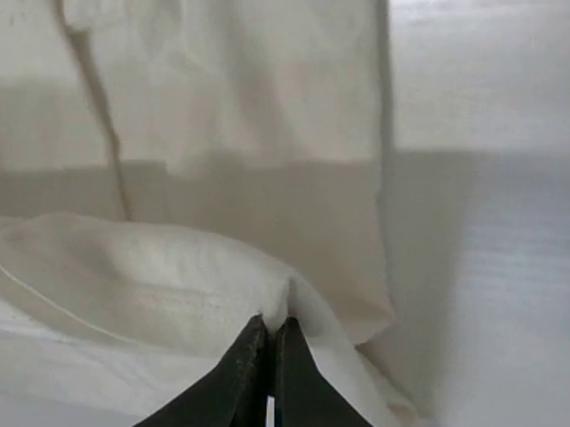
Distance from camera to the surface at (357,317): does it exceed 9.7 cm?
Yes.
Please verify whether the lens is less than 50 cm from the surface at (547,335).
Yes.
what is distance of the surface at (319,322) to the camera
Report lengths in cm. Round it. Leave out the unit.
17
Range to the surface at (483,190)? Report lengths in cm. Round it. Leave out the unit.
19
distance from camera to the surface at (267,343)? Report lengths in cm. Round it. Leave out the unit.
13
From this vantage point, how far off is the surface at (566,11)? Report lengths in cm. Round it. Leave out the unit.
16
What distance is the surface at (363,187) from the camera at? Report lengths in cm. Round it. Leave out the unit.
21
